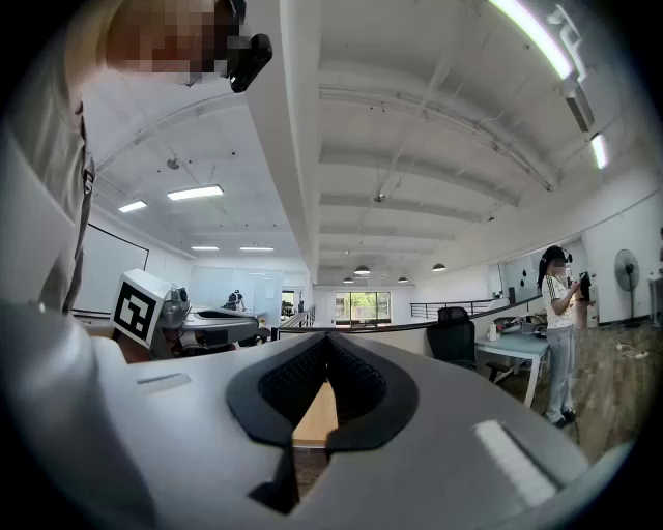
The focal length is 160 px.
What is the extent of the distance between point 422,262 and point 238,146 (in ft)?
24.202

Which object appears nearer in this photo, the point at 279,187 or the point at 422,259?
the point at 279,187

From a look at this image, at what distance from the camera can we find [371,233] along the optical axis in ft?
16.626

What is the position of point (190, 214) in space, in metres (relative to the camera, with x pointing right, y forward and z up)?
(-4.334, 3.767, 1.322)

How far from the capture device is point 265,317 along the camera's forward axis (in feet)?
16.337

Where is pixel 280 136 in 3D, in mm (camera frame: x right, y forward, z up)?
(-303, 776, 731)

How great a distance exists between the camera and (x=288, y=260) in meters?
5.857

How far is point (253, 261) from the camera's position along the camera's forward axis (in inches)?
219.13

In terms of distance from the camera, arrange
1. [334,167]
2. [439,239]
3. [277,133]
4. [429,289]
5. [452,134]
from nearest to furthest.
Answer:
[277,133] < [452,134] < [334,167] < [439,239] < [429,289]

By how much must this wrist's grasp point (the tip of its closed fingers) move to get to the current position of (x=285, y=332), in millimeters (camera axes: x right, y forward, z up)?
(-367, 1086, -570)

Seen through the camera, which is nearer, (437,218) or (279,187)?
(279,187)

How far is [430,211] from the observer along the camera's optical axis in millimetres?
3914

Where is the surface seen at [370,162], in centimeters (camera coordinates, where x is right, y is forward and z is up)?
(70.8, 249.7, 171.1)

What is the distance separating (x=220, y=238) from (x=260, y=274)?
2068 millimetres

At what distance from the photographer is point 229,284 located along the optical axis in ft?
16.631

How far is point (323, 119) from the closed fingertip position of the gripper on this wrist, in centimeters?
270.2

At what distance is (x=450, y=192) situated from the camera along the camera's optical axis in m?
3.142

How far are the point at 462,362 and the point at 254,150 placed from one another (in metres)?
3.902

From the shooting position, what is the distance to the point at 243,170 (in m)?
2.592

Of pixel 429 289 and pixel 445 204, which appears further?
pixel 429 289

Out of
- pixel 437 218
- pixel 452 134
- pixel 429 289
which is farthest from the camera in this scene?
pixel 429 289

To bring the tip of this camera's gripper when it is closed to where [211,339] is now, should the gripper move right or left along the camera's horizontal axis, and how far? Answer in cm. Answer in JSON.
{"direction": "left", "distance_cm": 12.6}

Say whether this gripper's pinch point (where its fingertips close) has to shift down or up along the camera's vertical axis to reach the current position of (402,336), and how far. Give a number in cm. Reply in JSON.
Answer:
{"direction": "down", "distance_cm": 65.0}

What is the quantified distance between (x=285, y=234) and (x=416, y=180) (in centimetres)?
414.8

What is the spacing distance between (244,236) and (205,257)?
81.61 inches

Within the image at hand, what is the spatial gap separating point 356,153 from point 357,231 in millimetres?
2725

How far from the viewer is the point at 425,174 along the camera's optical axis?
2.560 metres
